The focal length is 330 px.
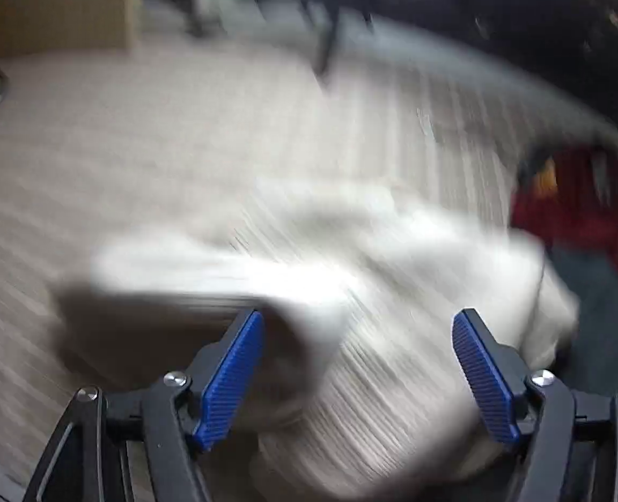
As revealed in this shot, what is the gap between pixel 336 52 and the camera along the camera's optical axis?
400 millimetres

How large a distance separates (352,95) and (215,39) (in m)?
0.237

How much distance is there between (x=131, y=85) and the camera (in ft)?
1.170

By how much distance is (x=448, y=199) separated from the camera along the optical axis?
0.991ft

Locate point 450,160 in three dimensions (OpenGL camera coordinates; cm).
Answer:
(15.3, 9.7, -32.4)

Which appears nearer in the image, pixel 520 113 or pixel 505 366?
pixel 505 366

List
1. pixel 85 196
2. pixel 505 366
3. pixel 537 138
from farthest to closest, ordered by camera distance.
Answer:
pixel 537 138
pixel 85 196
pixel 505 366

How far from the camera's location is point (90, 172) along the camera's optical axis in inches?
11.61

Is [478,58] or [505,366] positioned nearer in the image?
[505,366]

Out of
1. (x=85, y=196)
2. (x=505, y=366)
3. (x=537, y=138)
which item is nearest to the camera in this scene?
(x=505, y=366)

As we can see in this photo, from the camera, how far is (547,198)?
295mm

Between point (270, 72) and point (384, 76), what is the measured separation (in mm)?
150

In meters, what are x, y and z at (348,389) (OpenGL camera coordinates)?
(0.019, -0.074, -0.163)

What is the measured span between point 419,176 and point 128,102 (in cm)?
36.2

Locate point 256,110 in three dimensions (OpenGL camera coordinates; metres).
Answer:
(-0.062, 0.153, -0.339)

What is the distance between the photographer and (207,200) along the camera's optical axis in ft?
0.941

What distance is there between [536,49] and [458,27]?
0.506ft

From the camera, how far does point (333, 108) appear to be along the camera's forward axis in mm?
346

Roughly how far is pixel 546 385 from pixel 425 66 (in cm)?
46.7

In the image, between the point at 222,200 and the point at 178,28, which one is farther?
the point at 178,28

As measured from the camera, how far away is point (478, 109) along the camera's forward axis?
0.370 meters

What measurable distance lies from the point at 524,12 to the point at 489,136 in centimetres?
27.1

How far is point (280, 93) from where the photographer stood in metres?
0.354
